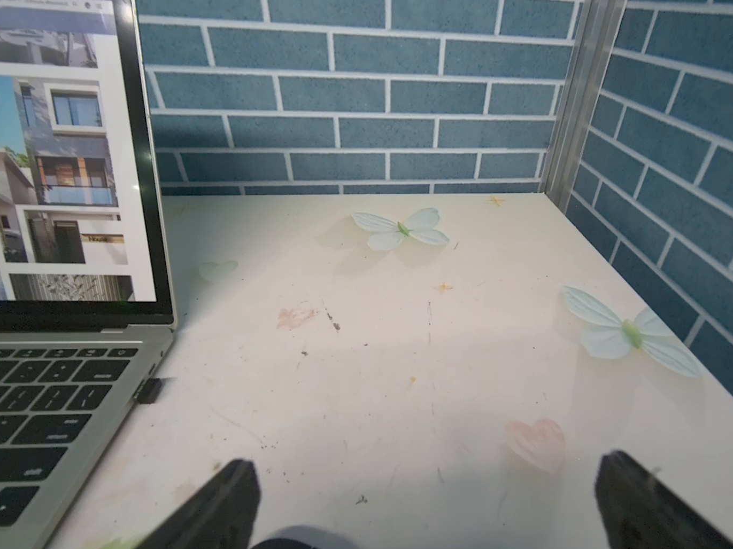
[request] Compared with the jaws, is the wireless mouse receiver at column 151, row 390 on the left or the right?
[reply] I'm going with left.
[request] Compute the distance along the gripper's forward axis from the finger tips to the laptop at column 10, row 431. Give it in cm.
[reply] The laptop at column 10, row 431 is 7.3 cm ahead.
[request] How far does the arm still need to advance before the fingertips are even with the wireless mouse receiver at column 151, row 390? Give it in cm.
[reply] I'd say 10.2 cm.
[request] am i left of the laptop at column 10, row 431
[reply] No.
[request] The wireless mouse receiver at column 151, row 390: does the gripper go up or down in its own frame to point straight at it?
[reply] It's down in the gripper's frame.
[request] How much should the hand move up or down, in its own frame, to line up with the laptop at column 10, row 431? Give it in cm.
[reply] It's 7.7 cm down in the gripper's frame.
